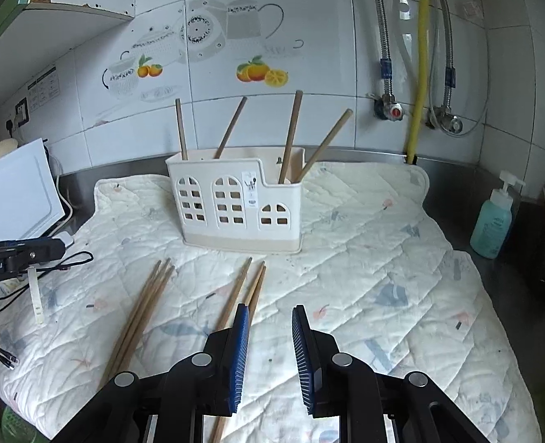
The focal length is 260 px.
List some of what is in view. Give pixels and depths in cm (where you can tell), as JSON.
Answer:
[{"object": "quilted mat", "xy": [372, 265], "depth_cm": 33.5}, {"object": "cream utensil holder", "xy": [237, 205], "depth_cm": 34.4}, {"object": "white cutting board", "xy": [8, 199]}, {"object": "teal soap bottle", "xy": [493, 224]}]

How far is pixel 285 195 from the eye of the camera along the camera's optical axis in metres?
0.33

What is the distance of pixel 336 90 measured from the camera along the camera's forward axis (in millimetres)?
439

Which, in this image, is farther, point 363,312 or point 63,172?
point 63,172

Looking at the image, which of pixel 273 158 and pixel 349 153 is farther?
pixel 349 153

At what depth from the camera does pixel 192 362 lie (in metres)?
0.07

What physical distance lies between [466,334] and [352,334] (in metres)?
0.15

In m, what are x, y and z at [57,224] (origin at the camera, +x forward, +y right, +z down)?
(0.523, -0.597, -0.011)

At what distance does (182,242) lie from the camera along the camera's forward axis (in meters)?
0.41

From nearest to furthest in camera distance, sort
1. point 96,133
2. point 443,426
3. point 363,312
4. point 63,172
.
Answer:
point 443,426 < point 363,312 < point 96,133 < point 63,172

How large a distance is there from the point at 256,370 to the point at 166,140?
500 millimetres

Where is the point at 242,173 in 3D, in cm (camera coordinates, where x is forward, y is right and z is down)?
(32.0, -3.7, -6.1)

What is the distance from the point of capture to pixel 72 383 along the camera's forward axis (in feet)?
0.56

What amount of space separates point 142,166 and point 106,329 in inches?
15.45

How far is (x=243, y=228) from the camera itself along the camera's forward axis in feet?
1.18

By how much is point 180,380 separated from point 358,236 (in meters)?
0.38

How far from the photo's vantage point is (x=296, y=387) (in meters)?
0.19

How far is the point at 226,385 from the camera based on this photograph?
65mm
